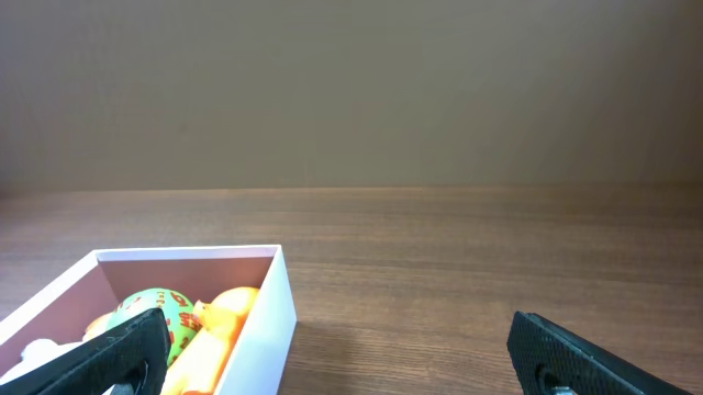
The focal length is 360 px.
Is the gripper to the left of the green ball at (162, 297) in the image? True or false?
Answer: false
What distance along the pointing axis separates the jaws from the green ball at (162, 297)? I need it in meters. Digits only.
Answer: 0.142
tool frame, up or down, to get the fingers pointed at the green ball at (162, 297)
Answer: down
